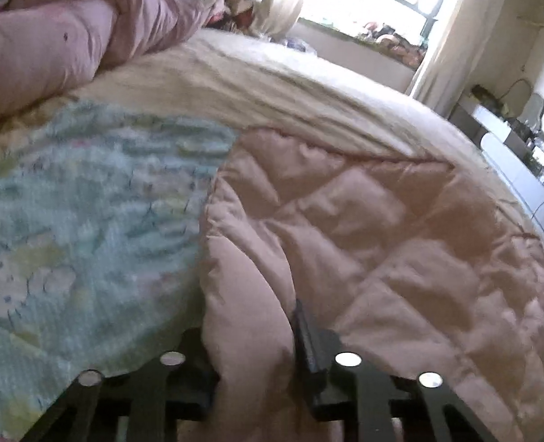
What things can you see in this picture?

Bedding, patterned sheet, curtains, window, gripper fingers

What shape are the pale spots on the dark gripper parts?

The pale spots are round.

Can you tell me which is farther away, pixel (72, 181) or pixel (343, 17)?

Pixel (343, 17).

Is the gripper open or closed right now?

The gripper looks open, with its two dark fingers apart and fabric bunched up between them.

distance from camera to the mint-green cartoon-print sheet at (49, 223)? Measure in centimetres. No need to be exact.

~21cm.

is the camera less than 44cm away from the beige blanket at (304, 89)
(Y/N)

N.

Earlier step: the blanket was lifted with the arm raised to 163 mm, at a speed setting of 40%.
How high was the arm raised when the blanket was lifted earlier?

163 mm

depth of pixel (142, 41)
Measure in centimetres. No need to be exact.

~56cm.

